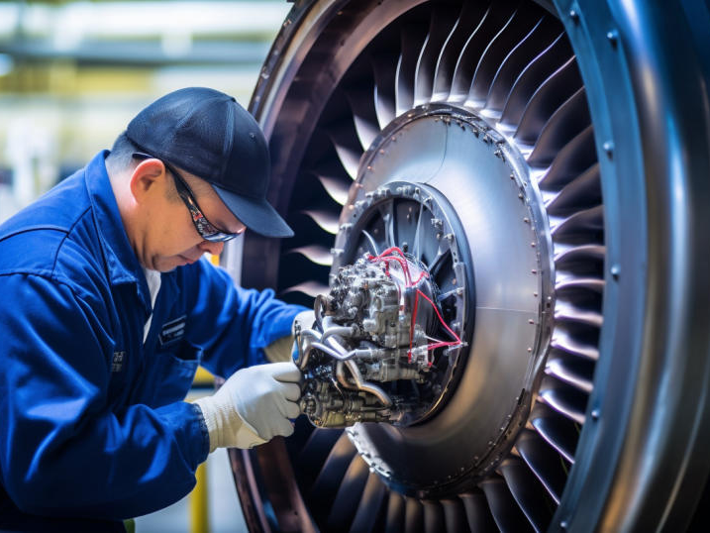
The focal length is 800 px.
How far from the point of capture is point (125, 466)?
143 centimetres

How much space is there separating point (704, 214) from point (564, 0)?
388 mm

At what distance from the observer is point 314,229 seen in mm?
2423

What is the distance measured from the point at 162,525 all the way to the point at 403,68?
3.03 meters

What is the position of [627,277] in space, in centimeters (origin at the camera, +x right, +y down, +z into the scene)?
(35, 1, 105)

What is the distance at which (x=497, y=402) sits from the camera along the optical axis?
1.55 m

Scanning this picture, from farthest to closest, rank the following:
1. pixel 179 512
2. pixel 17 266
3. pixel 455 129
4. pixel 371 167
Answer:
pixel 179 512, pixel 371 167, pixel 455 129, pixel 17 266

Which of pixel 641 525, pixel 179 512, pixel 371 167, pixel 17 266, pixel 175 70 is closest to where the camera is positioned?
pixel 641 525

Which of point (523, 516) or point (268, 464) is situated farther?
point (268, 464)

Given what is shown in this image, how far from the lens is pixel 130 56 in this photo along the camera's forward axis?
6.53m

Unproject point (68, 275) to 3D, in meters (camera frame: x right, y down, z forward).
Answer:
(-0.54, 0.02, 1.49)

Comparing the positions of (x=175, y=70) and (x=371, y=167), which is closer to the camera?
(x=371, y=167)

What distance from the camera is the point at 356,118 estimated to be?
2192mm

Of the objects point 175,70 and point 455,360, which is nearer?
point 455,360

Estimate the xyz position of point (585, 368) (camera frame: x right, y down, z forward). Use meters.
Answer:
(0.41, 0.18, 1.44)

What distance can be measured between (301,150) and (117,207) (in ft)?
2.33

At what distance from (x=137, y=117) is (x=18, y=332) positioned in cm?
54

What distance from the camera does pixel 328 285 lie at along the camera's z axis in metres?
2.41

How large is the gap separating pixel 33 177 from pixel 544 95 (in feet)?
15.2

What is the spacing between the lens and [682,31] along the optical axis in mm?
1059

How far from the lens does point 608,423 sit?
1.06 meters

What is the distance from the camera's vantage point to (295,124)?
224 cm

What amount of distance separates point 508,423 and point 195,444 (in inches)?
23.8
